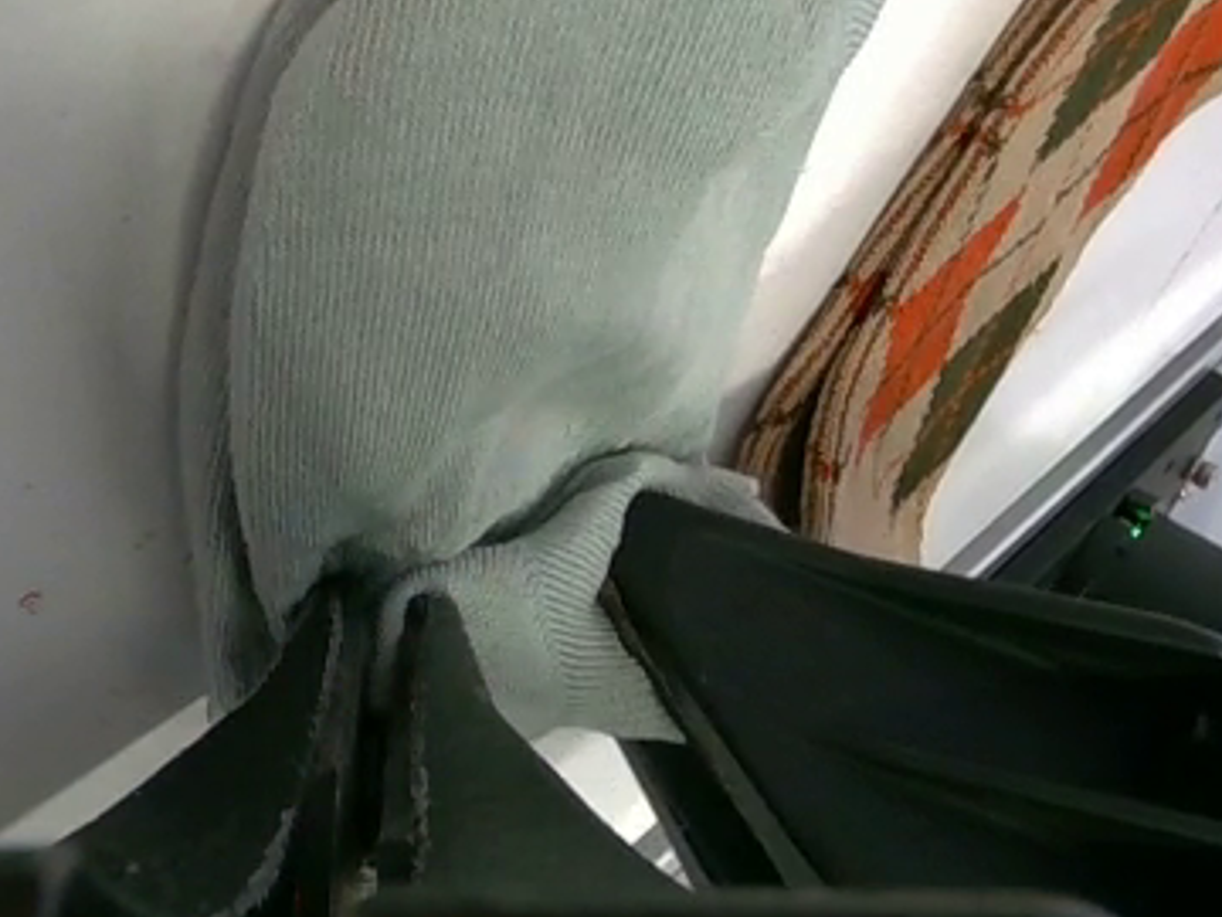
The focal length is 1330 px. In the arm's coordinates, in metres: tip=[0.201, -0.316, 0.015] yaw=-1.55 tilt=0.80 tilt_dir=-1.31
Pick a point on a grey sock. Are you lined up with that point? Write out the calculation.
Grey sock: pixel (531, 154)
Where the gripper would land, going straight down: (343, 578)
Error right in the picture: about 0.015 m
Error up in the picture: about 0.053 m
Picture right, in the arm's axes = (cos(yaw), sin(yaw)) = (cos(-1.55), sin(-1.55)) = (0.021, -1.000)
Picture up, in the arm's axes = (-sin(yaw), cos(yaw)) = (1.000, 0.021)
Move = error right * picture right + error up * picture up = 0.015 * (0.021, -1.000) + 0.053 * (1.000, 0.021) = (0.053, -0.014) m
Target = tip + move = (0.201, -0.316) + (0.053, -0.014) = (0.254, -0.330) m
Distance to move = sqrt(0.053^2 + (-0.014)^2) = 0.055 m
Lined up (within 0.02 m)? 0.055 >= 0.02, so no
